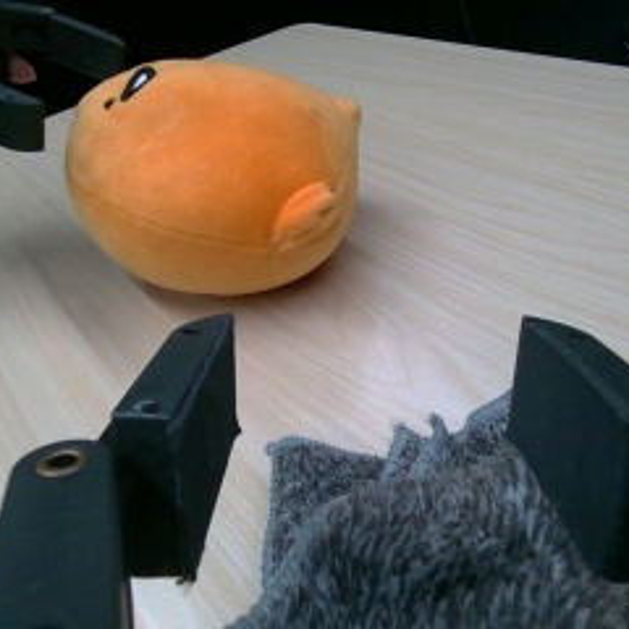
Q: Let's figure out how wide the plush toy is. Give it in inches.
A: 5.2 in.
